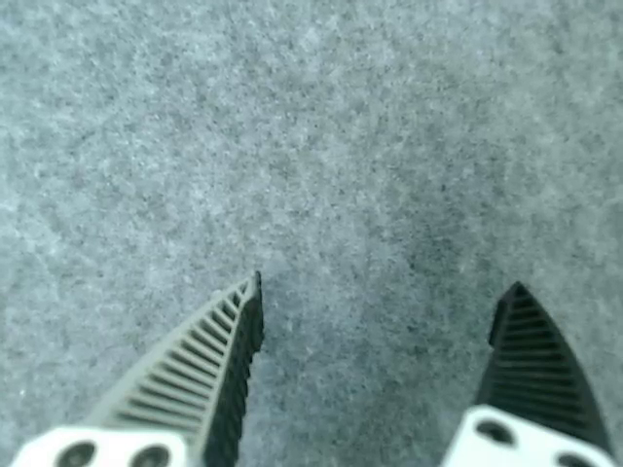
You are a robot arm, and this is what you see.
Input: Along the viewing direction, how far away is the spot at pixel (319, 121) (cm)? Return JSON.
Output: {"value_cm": 13.9}
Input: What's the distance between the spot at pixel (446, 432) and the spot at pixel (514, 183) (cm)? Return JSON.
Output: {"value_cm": 8.7}
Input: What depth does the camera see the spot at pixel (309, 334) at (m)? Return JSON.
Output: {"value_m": 0.141}
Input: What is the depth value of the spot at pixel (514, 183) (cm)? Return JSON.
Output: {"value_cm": 14.9}
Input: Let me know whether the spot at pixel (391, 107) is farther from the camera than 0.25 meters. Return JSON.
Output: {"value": false}
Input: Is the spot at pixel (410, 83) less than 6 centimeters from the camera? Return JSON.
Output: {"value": false}
